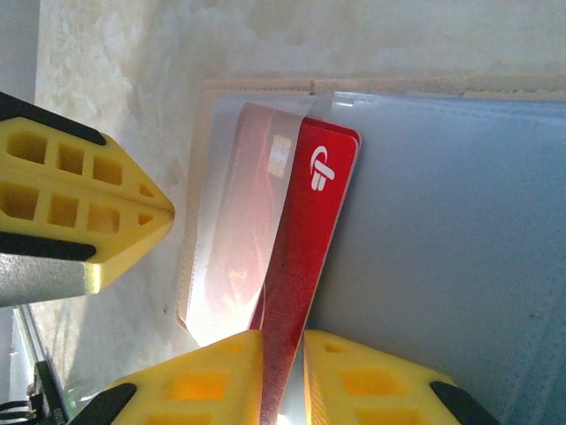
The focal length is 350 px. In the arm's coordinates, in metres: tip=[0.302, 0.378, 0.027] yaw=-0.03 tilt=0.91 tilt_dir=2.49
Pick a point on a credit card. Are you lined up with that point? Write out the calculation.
Credit card: at (309, 229)
Going straight down, the gripper lands at: (301, 342)
Error right in the picture ≈ 0.002 m
Error up in the picture ≈ 0.032 m
Picture right, in the arm's axes = (cos(yaw), sin(yaw)) = (cos(-0.03), sin(-0.03)) = (1.000, -0.030)
Picture up, in the arm's axes = (-sin(yaw), cos(yaw)) = (0.030, 1.000)
Move = error right × picture right + error up × picture up = 0.002 × (1.000, -0.030) + 0.032 × (0.030, 1.000) = (0.003, 0.032) m
Target = tip + move = (0.302, 0.378) + (0.003, 0.032) = (0.305, 0.410) m
Distance to move = √(0.003² + 0.032²) = 0.032 m
Lined up (within 0.02 m)? 0.032 ≥ 0.02, so no
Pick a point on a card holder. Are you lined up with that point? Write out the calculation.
Card holder: at (424, 249)
Going straight down, the gripper lands at: (301, 342)
Error right in the picture ≈ 0.031 m
Error up in the picture ≈ 0.027 m
Picture right, in the arm's axes = (cos(yaw), sin(yaw)) = (cos(-0.03), sin(-0.03)) = (1.000, -0.030)
Picture up, in the arm's axes = (-sin(yaw), cos(yaw)) = (0.030, 1.000)
Move = error right × picture right + error up × picture up = 0.031 × (1.000, -0.030) + 0.027 × (0.030, 1.000) = (0.032, 0.026) m
Target = tip + move = (0.302, 0.378) + (0.032, 0.026) = (0.334, 0.404) m
Distance to move = √(0.032² + 0.026²) = 0.041 m
Lined up (within 0.02 m)? 0.041 ≥ 0.02, so no
